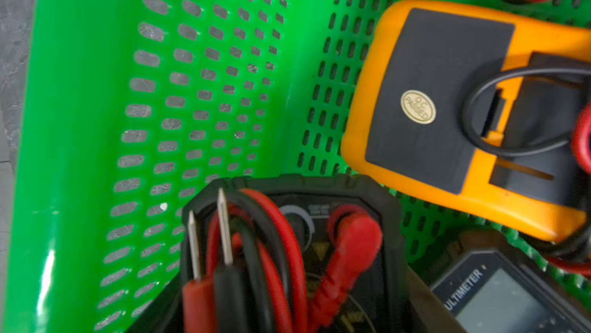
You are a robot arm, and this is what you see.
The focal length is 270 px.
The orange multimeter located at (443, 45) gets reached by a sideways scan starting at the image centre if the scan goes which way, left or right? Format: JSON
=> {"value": "right"}
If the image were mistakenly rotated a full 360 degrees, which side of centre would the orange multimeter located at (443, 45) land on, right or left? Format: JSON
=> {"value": "right"}
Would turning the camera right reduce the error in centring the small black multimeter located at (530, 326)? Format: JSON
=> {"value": "yes"}
